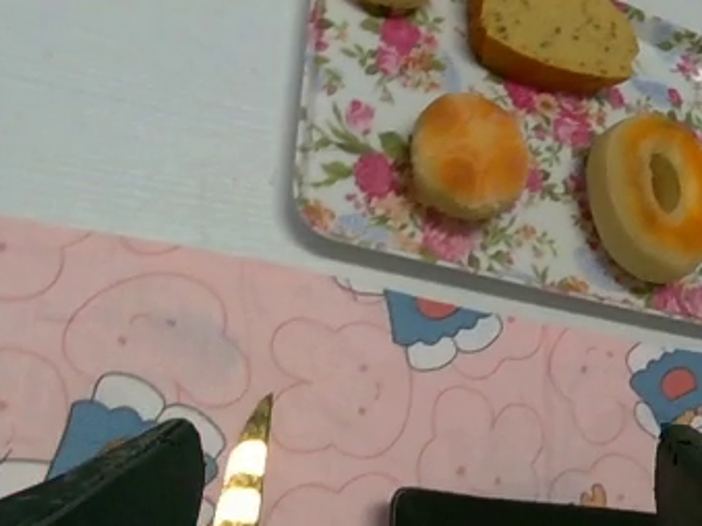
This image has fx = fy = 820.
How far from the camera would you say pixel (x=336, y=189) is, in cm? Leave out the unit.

40.9

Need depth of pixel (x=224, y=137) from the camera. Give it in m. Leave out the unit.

0.402

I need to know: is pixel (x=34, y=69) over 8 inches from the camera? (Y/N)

Y

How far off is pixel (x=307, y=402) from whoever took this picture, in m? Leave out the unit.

0.366

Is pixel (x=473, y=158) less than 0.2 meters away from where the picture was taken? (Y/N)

N

